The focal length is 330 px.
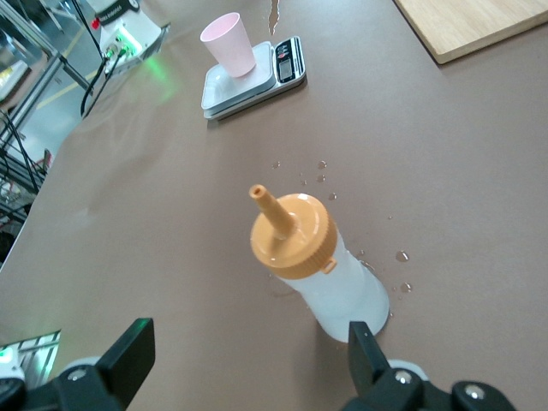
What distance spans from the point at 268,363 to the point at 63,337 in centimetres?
34.3

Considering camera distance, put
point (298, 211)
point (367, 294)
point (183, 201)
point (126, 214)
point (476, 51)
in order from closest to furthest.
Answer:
point (298, 211) → point (367, 294) → point (476, 51) → point (183, 201) → point (126, 214)

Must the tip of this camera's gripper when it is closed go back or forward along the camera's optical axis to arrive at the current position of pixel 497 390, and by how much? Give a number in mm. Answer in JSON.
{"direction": "back", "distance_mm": 68}

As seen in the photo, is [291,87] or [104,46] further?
[104,46]

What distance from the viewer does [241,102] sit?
58.4 cm

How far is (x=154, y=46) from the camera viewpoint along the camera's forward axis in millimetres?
1052

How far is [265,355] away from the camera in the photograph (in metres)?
0.335

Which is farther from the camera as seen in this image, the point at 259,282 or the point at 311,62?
the point at 311,62

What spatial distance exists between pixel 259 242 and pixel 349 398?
6.96 inches

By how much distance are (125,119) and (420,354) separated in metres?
0.817

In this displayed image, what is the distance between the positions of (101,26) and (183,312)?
3.292 ft

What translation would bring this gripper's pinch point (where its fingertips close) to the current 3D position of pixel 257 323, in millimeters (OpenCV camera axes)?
(-10, 66, 195)

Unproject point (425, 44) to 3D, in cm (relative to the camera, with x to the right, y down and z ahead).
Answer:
(21.8, -23.8, 48.1)

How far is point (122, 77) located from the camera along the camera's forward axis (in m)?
1.027

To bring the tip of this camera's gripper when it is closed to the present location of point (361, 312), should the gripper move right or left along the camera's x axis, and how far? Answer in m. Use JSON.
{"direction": "right", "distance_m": 0.079}

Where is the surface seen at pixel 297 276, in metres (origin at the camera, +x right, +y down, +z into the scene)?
(0.013, 0.042, 0.202)

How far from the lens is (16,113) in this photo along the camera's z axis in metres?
1.466

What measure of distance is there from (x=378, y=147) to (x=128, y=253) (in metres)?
0.408

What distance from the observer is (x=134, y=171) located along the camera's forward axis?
25.93 inches

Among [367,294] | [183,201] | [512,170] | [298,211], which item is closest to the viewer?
[298,211]

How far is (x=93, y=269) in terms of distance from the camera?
540 mm

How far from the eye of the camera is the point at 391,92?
46.6cm

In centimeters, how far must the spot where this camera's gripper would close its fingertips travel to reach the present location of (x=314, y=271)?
5.5

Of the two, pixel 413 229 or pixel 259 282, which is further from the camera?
pixel 259 282

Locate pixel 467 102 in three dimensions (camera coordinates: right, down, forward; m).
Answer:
(0.233, -0.127, 0.399)

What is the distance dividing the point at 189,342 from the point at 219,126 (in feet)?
1.260

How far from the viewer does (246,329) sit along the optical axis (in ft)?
1.184
